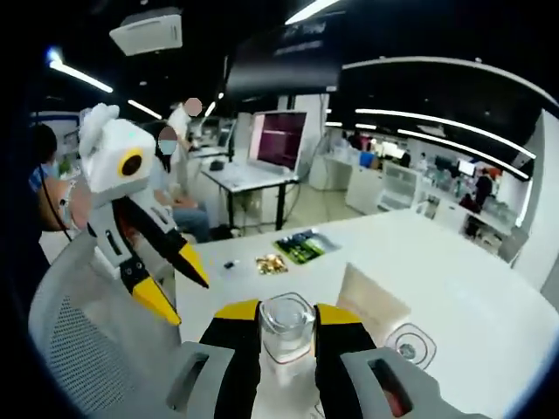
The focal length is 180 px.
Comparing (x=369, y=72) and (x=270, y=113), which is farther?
(x=369, y=72)

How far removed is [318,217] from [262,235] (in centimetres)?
214.2

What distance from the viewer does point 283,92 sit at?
1.780ft

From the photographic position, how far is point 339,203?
3.26m

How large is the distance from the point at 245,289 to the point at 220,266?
0.09 m

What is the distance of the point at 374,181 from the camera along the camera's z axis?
101.08 inches

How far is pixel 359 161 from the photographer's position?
2896 millimetres

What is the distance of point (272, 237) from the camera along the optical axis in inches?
20.56

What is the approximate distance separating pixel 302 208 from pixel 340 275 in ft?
8.14

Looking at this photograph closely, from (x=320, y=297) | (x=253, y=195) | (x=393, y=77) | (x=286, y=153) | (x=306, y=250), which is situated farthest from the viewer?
(x=393, y=77)

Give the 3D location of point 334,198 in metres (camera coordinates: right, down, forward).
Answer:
(0.837, -0.391, 3.507)

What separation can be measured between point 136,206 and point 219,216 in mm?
1756

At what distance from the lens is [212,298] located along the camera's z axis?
29.8cm

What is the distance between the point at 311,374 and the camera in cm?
18.7

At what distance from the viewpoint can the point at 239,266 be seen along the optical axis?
39.4cm

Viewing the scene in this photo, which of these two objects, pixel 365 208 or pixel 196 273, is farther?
pixel 365 208

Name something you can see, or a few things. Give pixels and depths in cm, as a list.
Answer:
- round-topped bottle [410,345]: 8.4 cm
- monitor [278,140]: 67.7 cm

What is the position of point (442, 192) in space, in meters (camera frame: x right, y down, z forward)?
(2.440, -0.425, 2.231)
